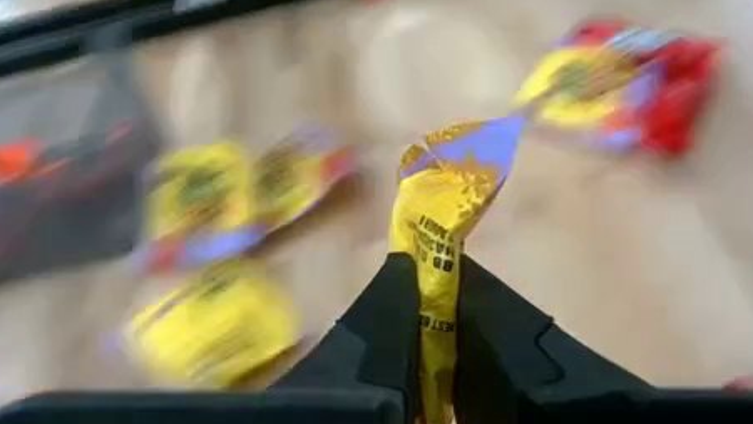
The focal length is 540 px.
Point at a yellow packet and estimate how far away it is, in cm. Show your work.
Location: (218, 327)
Endpoints: (150, 372), (278, 289)
Size in the image = √((278 − 150)² + (372 − 289)²) = 153 px
Actual size ≈ 7.3 cm
Distance from the camera = focal length × actual size ÷ size in the image = 540 × 7.3 ÷ 153 = 25.8 cm
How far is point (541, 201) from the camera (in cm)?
30.0
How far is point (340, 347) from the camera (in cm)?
6.8
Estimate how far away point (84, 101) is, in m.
0.424
